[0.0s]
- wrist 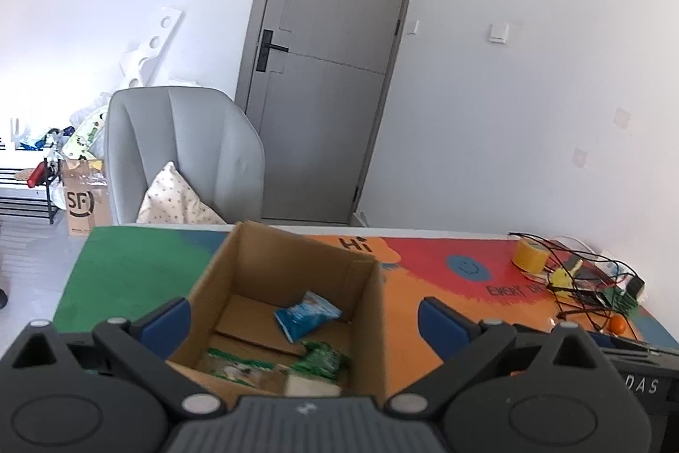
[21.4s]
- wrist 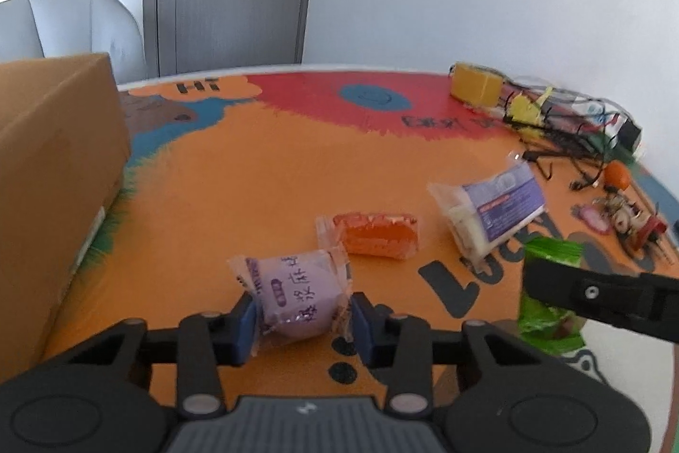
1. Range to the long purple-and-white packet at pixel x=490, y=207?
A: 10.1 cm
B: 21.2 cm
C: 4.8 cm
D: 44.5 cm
B
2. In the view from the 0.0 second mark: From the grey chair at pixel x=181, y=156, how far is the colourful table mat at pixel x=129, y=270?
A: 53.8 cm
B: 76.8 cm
A
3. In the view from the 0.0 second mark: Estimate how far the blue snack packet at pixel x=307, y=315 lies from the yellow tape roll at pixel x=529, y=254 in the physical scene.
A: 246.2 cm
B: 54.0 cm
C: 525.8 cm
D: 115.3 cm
B
